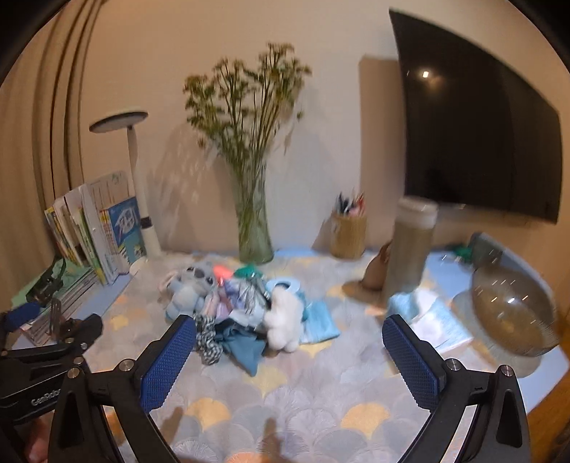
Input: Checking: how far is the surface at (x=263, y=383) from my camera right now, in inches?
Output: around 10 inches
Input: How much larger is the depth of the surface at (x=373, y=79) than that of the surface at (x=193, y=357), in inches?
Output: around 7 inches
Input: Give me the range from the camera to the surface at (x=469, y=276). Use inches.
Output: around 17 inches
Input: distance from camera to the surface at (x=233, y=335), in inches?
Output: around 12 inches
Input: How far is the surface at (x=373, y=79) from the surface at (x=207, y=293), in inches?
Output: around 26 inches
